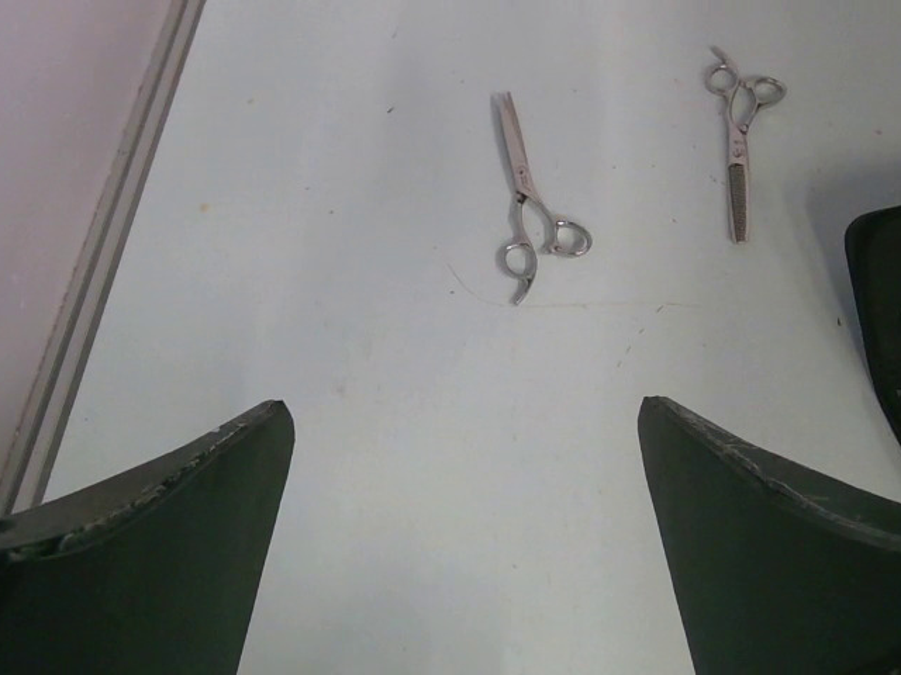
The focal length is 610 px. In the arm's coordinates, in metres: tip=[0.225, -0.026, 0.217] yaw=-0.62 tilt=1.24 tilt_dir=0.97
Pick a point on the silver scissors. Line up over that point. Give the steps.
Silver scissors: pixel (725, 83)
Going straight down, the gripper lands at: (490, 506)
Gap right in the picture ≈ 0.179 m
Gap up in the picture ≈ 0.300 m
Picture right, in the arm's axes = (cos(yaw), sin(yaw)) = (cos(-0.62), sin(-0.62)) = (0.814, -0.581)
Picture up, in the arm's axes = (-sin(yaw), cos(yaw)) = (0.581, 0.814)
Move = gap right * picture right + gap up * picture up = 0.179 * (0.814, -0.581) + 0.300 * (0.581, 0.814) = (0.320, 0.140) m
Goal = tip + move = (0.225, -0.026) + (0.320, 0.140) = (0.545, 0.114) m
Length of the move = sqrt(0.320^2 + 0.140^2) = 0.349 m
Lined up before the move (within 0.02 m)? 0.349 >= 0.02, so no
